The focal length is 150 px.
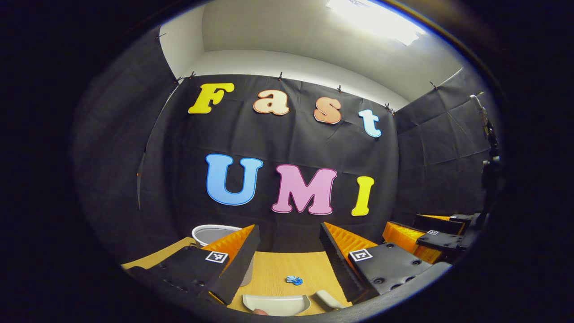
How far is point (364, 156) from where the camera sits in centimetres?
63.5

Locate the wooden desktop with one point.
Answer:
[278, 269]

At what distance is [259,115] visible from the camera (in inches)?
22.57

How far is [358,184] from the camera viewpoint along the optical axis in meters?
0.616

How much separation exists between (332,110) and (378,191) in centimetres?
52.4

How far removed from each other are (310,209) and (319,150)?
0.285 metres

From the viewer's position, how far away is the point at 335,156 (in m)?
0.597

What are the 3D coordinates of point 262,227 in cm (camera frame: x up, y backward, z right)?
(-29.8, -53.8, -10.0)

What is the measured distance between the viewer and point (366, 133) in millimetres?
639

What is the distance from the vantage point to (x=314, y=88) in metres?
0.631

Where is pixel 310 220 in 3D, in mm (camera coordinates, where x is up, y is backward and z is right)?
(-270, -562, 104)

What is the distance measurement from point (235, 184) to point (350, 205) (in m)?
0.518

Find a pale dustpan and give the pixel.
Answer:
[276, 304]

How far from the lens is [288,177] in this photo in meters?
0.565

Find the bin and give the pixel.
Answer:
[210,233]

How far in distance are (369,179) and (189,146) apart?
86.6cm

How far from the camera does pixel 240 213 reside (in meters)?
0.525

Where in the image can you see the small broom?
[328,300]
